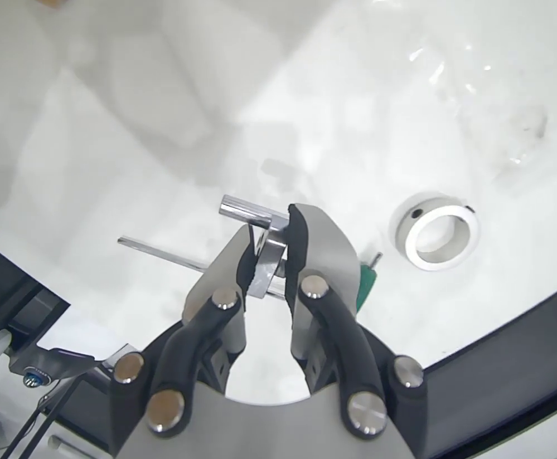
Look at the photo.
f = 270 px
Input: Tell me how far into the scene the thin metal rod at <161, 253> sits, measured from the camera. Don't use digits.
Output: twenty centimetres
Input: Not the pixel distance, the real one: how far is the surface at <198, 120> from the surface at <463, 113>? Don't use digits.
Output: sixteen centimetres
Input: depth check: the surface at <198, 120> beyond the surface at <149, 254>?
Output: no
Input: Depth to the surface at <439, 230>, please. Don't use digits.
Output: nineteen centimetres
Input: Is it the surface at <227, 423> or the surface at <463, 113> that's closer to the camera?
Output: the surface at <227, 423>
